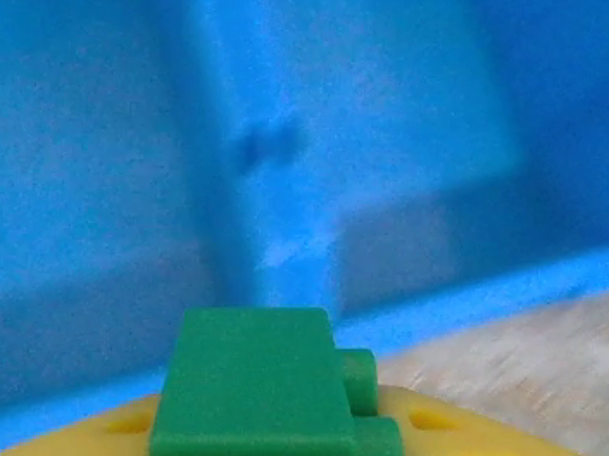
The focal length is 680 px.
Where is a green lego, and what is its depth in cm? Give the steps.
Location: (275, 449)
Edges: (150, 448), (401, 448)
Span in pixels = 401 - 150 = 251 px
Real span: about 2.5 cm
Depth = focal length * real span / span in pixels = 680 * 2.5 / 251 = 6.8 cm
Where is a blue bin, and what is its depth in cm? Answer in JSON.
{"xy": [90, 47], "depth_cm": 30.7}
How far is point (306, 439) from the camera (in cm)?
6.3
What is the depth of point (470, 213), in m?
0.31
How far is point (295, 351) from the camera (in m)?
0.08
